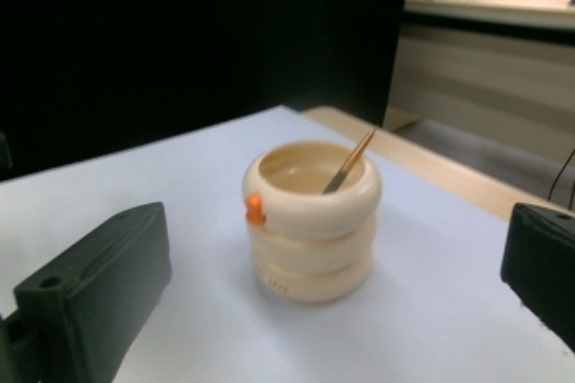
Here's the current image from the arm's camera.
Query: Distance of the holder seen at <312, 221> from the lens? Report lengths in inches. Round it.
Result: The depth of the holder seen at <312, 221> is 9 inches.
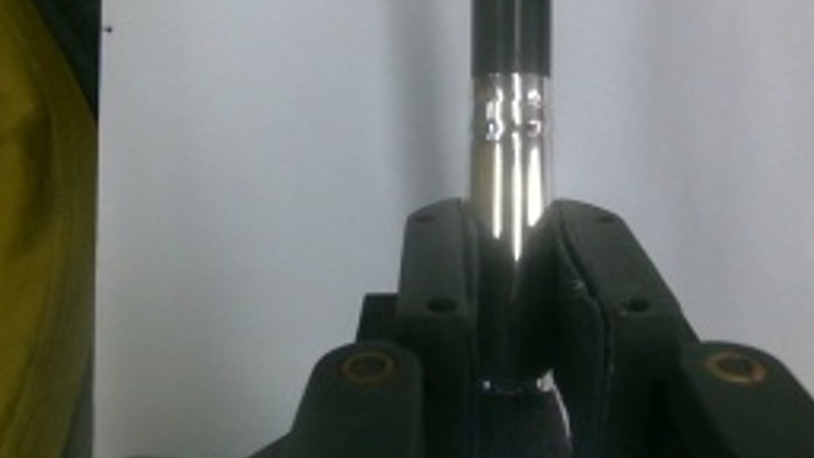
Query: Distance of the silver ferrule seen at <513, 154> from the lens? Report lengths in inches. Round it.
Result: The depth of the silver ferrule seen at <513, 154> is 3 inches.
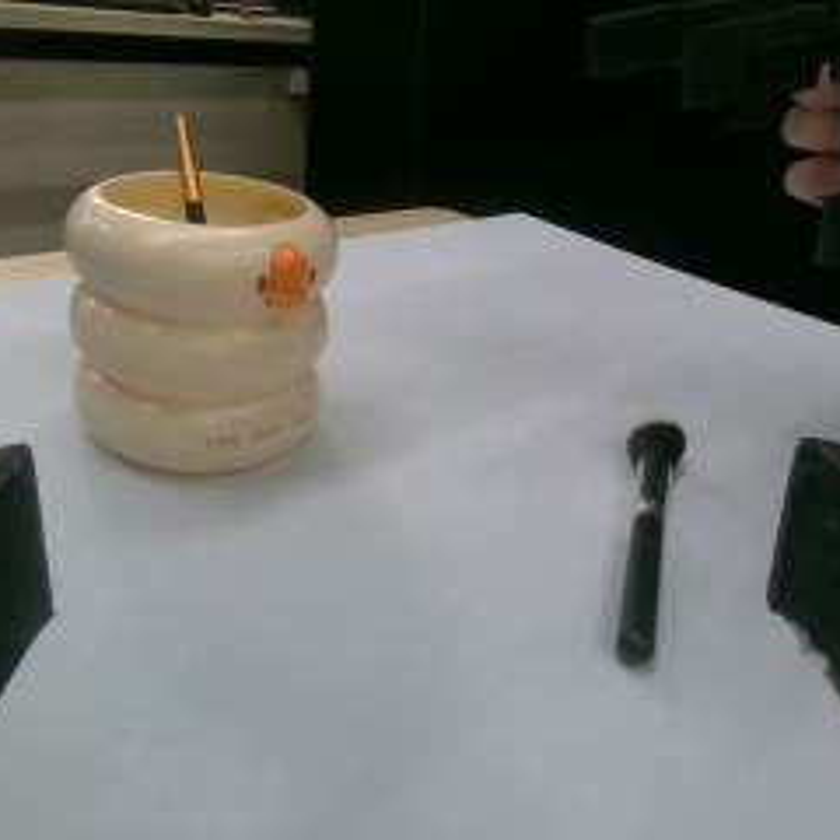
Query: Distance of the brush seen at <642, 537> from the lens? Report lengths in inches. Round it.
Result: The depth of the brush seen at <642, 537> is 11 inches.
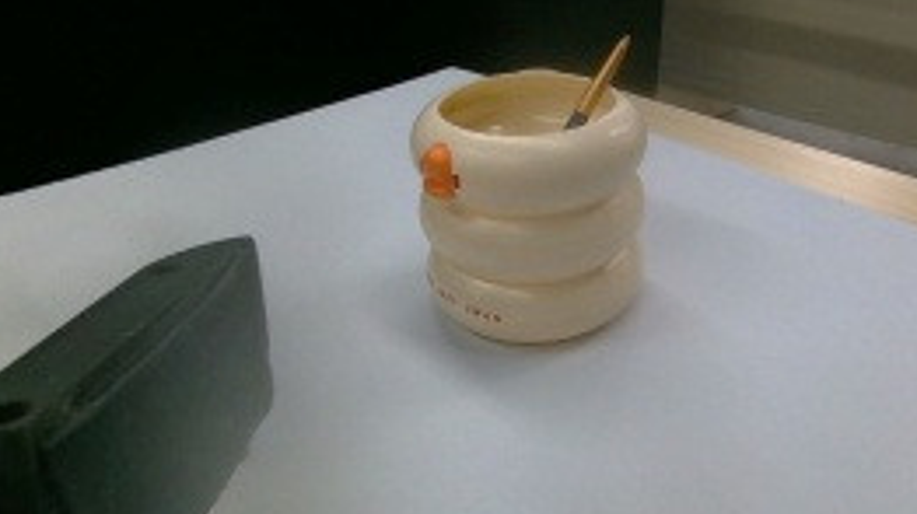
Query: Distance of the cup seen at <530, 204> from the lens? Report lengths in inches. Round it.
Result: The depth of the cup seen at <530, 204> is 12 inches.
